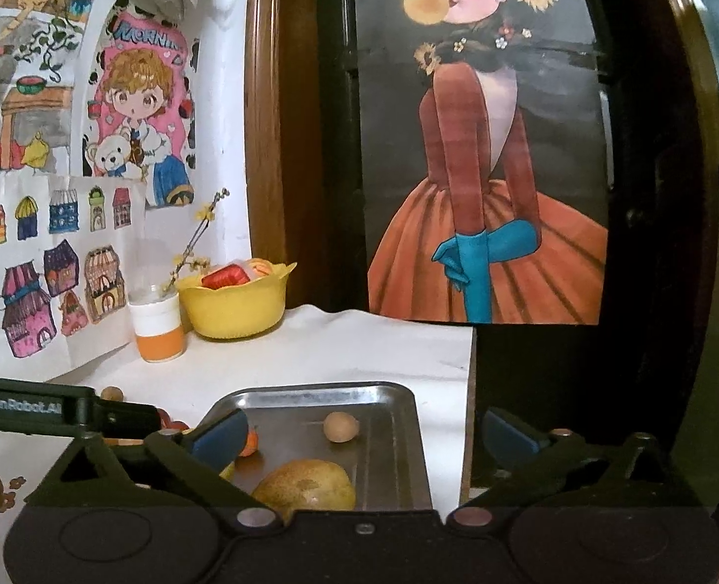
Q1. depth of point x=410, y=7
Give it in cm.
A1. Around 71.9 centimetres.

Q2. depth of point x=527, y=518
Give it in cm.
A2. Around 4.8 centimetres.

Q3. depth of point x=443, y=92
Give it in cm.
A3. Around 75.8 centimetres.

Q4. depth of point x=433, y=336
Give it in cm.
A4. Around 54.9 centimetres.

Q5. depth of point x=73, y=404
Give it in cm.
A5. Around 9.8 centimetres.

Q6. depth of point x=414, y=471
Give it in cm.
A6. Around 23.5 centimetres.

Q7. the depth at point x=317, y=362? Give it in cm.
A7. It's roughly 48.2 centimetres from the lens.

